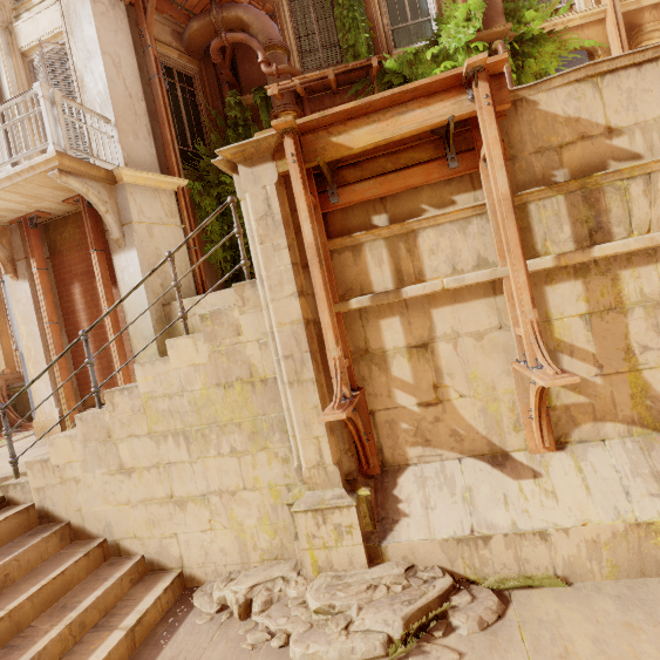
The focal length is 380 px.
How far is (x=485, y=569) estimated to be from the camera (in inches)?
136

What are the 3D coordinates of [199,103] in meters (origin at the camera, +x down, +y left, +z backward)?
(-5.52, 3.15, -9.21)

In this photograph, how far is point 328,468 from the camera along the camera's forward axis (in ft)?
12.4

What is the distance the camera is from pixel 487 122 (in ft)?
10.1

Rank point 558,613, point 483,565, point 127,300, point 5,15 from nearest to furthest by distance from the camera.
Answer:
1. point 558,613
2. point 483,565
3. point 127,300
4. point 5,15

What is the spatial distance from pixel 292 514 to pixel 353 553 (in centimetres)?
72

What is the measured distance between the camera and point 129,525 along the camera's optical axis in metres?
4.68

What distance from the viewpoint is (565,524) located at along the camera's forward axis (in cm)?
327

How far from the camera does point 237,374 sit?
422 cm

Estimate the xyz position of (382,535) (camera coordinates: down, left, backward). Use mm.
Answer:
(2006, -525, -3695)

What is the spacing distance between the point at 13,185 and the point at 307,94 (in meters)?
5.80

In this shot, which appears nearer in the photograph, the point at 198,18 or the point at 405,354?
the point at 405,354

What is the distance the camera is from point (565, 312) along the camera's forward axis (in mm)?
3507

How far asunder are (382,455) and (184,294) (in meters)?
5.27

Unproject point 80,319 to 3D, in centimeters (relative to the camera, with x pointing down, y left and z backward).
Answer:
(-23, 512, -800)

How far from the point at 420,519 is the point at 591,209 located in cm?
339

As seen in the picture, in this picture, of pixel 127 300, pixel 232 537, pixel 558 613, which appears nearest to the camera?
pixel 558 613

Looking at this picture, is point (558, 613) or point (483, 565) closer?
point (558, 613)

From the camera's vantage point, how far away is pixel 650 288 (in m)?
3.33

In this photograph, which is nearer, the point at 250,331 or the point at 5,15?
the point at 250,331

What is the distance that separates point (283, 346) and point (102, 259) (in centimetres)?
527

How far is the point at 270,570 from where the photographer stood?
4.12m

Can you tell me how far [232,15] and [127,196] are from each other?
15.7 ft
